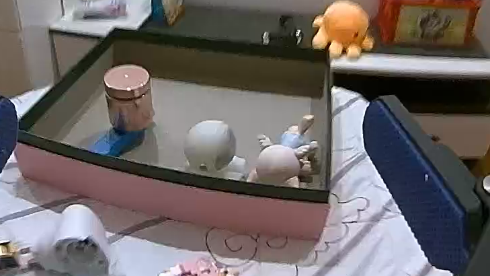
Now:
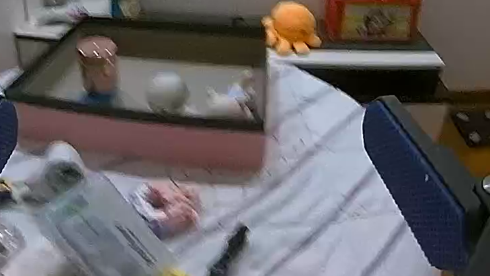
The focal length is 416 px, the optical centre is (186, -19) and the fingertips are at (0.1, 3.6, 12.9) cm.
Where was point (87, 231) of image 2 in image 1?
out of view
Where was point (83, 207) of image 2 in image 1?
out of view
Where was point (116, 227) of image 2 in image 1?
out of view
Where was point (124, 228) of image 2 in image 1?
out of view
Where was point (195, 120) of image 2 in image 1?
[242, 184]
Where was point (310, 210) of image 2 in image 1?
out of view
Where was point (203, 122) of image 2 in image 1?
[252, 188]
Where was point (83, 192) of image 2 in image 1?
out of view
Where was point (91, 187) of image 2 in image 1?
out of view
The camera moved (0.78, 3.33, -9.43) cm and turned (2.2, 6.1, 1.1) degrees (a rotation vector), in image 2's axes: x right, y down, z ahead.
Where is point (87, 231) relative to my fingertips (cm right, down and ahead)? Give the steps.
Same point in image 1: out of view, so can't triangulate
Depth by eye ≈ 23.6 cm
Right of the camera ≈ -6.7 cm
Down from the camera ≈ 16.7 cm
Offset = (right, down, depth) - fingertips = (-6.7, 16.7, 23.6) - (0.1, 3.6, 12.9) = (-6.8, 13.1, 10.7) cm
Between the fingers? no
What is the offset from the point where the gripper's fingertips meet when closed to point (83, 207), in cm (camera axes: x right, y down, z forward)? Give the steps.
Same point in image 1: out of view, so can't triangulate
Depth by eye ≈ 24.2 cm
Right of the camera ≈ -6.9 cm
Down from the camera ≈ 15.0 cm
Offset = (right, down, depth) - fingertips = (-6.9, 15.0, 24.2) - (0.1, 3.6, 12.9) = (-7.0, 11.4, 11.3) cm
Between the fingers? no
